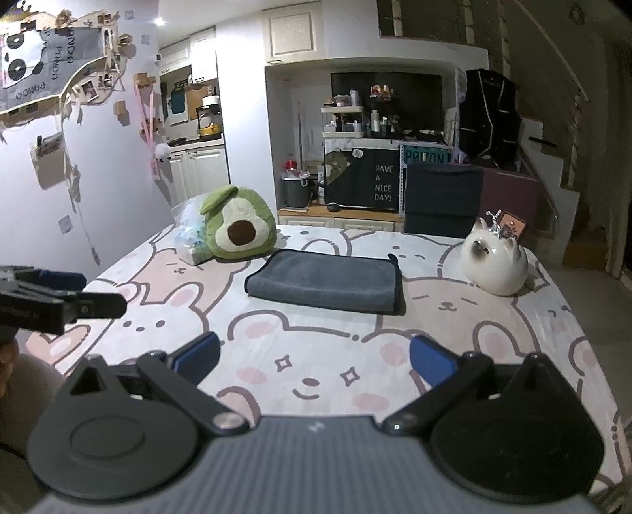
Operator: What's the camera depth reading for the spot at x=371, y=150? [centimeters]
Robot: Roughly 210 centimetres
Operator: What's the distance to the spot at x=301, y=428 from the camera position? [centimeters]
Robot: Roughly 5 centimetres
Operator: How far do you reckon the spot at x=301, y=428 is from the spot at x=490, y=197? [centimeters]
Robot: Roughly 207 centimetres
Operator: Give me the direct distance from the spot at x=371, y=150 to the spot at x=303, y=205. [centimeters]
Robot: Roughly 75 centimetres
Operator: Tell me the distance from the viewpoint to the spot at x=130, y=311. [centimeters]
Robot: Roughly 54 centimetres
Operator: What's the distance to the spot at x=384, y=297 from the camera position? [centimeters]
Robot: Roughly 51 centimetres
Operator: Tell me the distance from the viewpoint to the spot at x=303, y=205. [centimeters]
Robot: Roughly 249 centimetres
